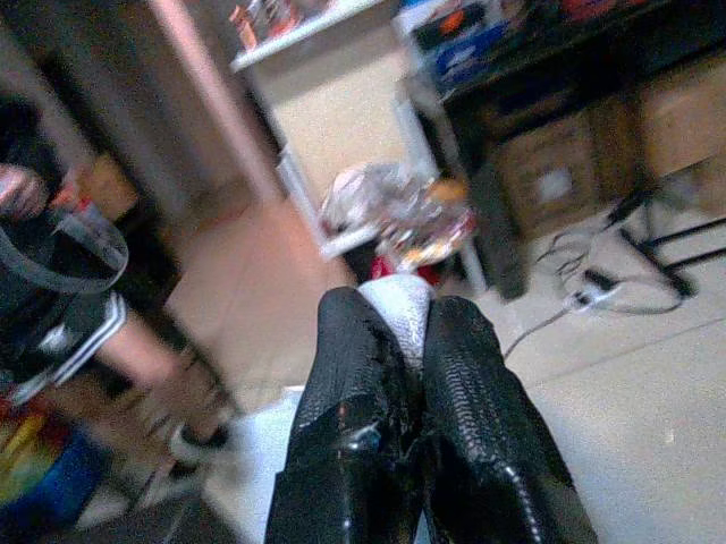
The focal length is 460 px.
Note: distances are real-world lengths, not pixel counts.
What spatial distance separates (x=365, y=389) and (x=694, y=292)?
1.380 metres

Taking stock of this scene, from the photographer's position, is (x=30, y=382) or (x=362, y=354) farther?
(x=30, y=382)

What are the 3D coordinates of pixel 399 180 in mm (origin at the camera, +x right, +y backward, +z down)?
(118, -1505, -284)

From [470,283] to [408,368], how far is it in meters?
1.554

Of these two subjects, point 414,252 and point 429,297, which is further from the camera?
point 414,252

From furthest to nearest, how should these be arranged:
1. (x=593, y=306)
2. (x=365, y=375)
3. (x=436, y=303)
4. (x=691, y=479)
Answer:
1. (x=593, y=306)
2. (x=691, y=479)
3. (x=436, y=303)
4. (x=365, y=375)

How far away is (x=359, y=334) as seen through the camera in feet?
0.253

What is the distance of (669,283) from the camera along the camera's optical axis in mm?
1217

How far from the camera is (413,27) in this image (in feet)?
4.951

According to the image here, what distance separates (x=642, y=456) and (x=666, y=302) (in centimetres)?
44.9

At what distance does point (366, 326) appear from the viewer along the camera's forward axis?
8.0 cm

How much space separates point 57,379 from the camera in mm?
1057

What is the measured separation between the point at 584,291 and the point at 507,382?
1.326 metres

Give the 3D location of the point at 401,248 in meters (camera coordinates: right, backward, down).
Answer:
(0.113, -1.402, -0.057)

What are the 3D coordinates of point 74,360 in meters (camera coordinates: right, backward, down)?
(-0.650, -1.032, 0.210)

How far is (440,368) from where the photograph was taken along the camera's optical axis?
7.0 cm

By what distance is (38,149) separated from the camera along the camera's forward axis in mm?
967

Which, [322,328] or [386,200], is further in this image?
[386,200]

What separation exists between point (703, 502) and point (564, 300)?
1.987 ft

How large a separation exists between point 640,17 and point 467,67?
0.425 meters

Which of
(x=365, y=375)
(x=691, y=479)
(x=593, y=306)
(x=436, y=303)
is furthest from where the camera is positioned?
(x=593, y=306)

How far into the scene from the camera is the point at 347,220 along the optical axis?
173.4cm

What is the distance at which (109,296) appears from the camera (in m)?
1.065
